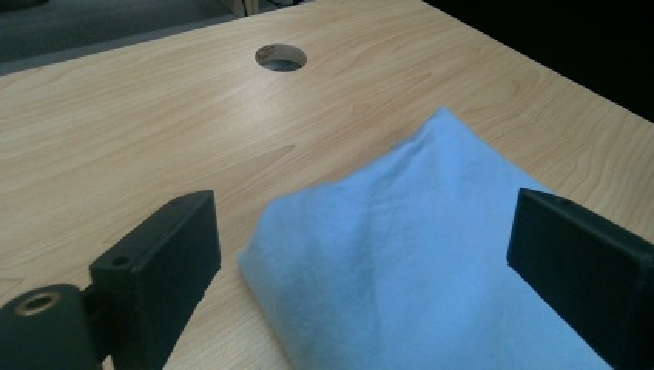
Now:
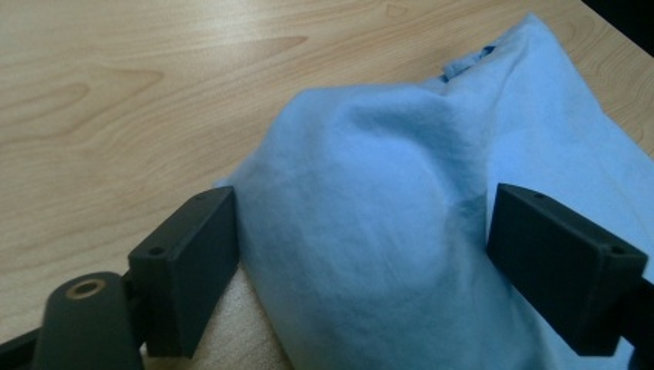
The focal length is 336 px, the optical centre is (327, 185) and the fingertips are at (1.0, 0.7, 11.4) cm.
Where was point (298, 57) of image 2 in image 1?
[289, 161]
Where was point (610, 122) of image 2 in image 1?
[517, 171]
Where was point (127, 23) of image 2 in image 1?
[183, 161]
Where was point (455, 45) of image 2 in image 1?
[408, 124]
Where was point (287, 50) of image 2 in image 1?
[281, 157]
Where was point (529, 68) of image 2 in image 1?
[437, 149]
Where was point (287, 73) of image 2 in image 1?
[282, 174]
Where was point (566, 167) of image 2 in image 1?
[460, 215]
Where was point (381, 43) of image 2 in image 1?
[349, 137]
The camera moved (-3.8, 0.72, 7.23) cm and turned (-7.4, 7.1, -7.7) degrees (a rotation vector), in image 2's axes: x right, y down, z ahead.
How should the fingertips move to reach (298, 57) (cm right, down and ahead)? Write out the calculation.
Same point in image 1: (289, 161)
Lens distortion: small
Corrected for the turn = (289, 161) rotated by (7.4, -7.1, 7.7) degrees = (252, 108)
Disparity in y = 108 - 57 = 51 px
Pixels from centre = 108 - 185 = -77 px
Depth = (focal length * move down - pixels from centre * move ahead) / disparity = (336 * 0.72 - (-77) * 7.23) / 51 = (241.92 - (-556.71)) / 51 = 798.63 / 51 = 15.7 cm
Right of the camera = (x - centre x) * depth / focal length = (298 - 327) * 15.7 / 336 = -1.4 cm
Down from the camera = (y - centre y) * depth / focal length = (57 - 185) * 15.7 / 336 = -6.0 cm
Offset = (right, down, depth) - fingertips = (-1.4, -6.0, 15.7) - (1.0, 0.7, 11.4) = (-2.4, -6.7, 4.3) cm
Between the fingers? no
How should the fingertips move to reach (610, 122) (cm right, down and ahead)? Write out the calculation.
Same point in image 1: (517, 171)
Lens distortion: small
Corrected for the turn = (517, 171) rotated by (7.4, -7.1, 7.7) degrees = (470, 151)
Disparity in x = 470 - 610 = -140 px
Pixels from centre = 470 - 327 = 143 px
Depth = (focal length * move right - pixels from centre * move ahead) / disparity = (336 * (-3.8) - 143 * 7.23) / (-140) = (-1276.8 - 1033.89) / (-140) = -2310.69 / (-140) = 16.5 cm
Right of the camera = (x - centre x) * depth / focal length = (610 - 327) * 16.5 / 336 = 13.9 cm
Down from the camera = (y - centre y) * depth / focal length = (122 - 185) * 16.5 / 336 = -3.1 cm
Offset = (right, down, depth) - fingertips = (13.9, -3.1, 16.5) - (1.0, 0.7, 11.4) = (12.9, -3.8, 5.1) cm
Between the fingers? no
